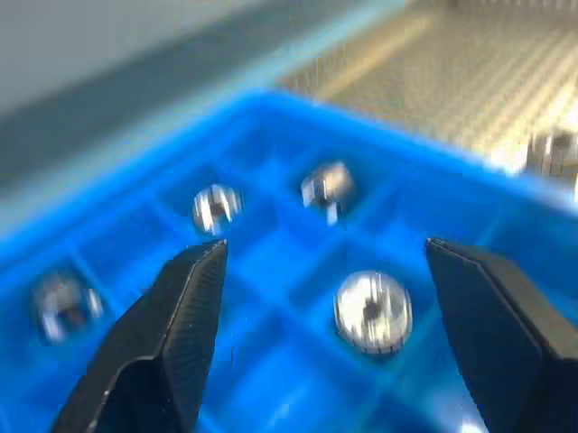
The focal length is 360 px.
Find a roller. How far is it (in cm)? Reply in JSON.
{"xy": [371, 312], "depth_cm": 15.8}
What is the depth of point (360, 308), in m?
0.160
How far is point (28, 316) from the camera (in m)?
0.178
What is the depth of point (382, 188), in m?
0.209
